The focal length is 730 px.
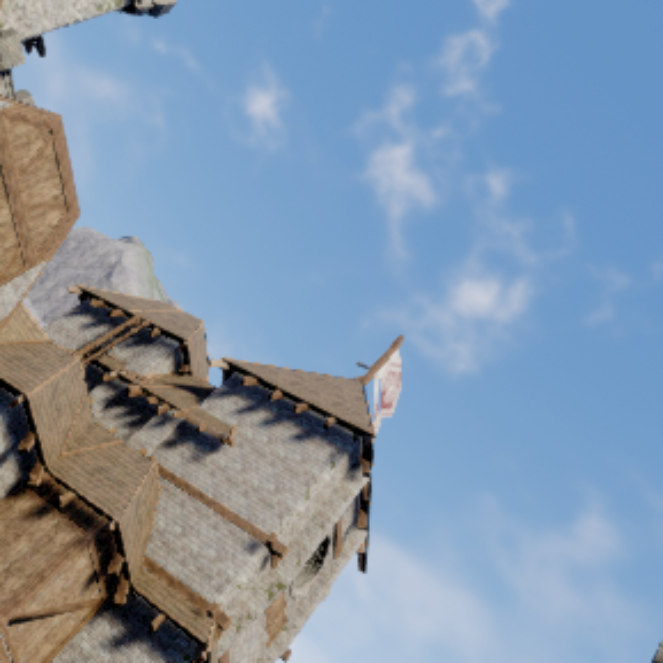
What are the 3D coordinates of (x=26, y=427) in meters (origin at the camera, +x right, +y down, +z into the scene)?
(-8.86, 2.67, 21.27)

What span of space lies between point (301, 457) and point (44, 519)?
925cm

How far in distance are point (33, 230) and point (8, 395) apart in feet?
16.6

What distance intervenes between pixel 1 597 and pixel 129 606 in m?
4.38

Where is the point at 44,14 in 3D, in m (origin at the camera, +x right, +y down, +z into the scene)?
(-16.06, -17.65, 37.62)

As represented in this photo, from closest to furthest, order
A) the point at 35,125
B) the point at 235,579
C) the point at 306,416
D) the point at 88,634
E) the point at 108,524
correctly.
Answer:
the point at 35,125 → the point at 108,524 → the point at 88,634 → the point at 235,579 → the point at 306,416

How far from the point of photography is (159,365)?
101ft

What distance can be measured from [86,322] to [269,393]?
9501 mm

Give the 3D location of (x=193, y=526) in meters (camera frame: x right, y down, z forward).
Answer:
(-4.59, 6.14, 24.94)

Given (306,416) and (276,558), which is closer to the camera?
(276,558)

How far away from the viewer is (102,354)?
2986cm

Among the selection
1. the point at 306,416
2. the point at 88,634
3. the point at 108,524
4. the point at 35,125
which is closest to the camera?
the point at 35,125

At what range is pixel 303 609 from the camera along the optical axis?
2791cm

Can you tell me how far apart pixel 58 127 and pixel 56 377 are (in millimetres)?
7945

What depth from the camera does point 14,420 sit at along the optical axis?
20771mm

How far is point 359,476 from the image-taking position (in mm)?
28066

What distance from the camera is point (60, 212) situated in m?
19.2

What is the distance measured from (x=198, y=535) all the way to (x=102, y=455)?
4027 millimetres

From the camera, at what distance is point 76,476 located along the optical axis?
73.0 ft

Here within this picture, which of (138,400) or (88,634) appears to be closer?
(88,634)

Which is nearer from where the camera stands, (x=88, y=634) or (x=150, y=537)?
(x=88, y=634)

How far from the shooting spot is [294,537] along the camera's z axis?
2604 centimetres

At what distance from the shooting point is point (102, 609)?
74.4 feet
